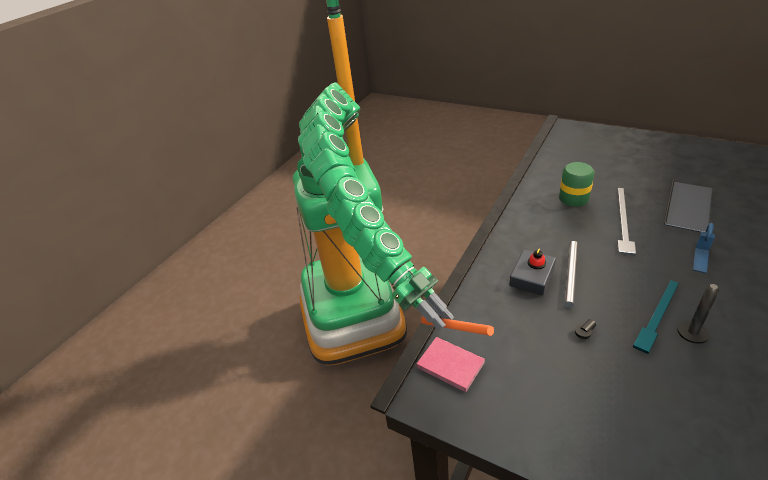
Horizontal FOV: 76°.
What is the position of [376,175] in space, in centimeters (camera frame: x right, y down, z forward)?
(-5.3, -45.6, 350.0)

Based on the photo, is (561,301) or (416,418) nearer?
(416,418)

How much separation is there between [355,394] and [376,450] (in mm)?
274

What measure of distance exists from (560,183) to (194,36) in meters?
2.194

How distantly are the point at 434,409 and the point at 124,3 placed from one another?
7.941 feet

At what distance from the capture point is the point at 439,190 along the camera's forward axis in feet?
10.758

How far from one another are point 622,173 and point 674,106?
209.3 cm

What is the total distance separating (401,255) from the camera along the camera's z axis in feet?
3.742

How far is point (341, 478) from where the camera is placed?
1.875 m

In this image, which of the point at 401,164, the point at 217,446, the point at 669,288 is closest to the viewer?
the point at 669,288

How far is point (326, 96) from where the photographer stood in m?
1.404

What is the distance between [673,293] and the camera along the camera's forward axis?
1.352 meters

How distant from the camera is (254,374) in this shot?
7.497 ft

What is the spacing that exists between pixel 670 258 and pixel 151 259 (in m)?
2.645

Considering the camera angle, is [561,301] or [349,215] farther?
[561,301]

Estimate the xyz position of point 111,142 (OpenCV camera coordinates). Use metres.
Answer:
(-1.388, -0.497, 2.522)

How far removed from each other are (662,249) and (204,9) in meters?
2.645

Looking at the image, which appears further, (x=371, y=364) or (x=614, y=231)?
(x=371, y=364)

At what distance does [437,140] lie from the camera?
12.460 ft

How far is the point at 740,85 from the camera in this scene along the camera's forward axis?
317.8 cm

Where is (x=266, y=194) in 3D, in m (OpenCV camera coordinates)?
(-0.819, -0.317, 3.453)

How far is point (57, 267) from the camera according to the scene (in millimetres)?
2435

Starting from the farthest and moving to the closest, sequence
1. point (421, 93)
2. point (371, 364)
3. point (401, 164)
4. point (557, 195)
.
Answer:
point (421, 93) → point (401, 164) → point (371, 364) → point (557, 195)
